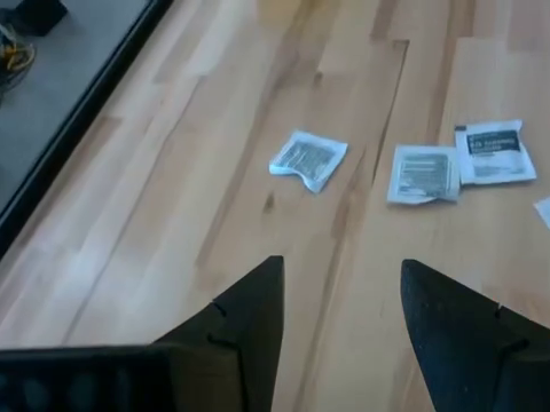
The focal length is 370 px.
Q: How far are the pincers' tips from the square white packet at pixel [425, 172] in inches?
A: My estimate: 7.8 inches.
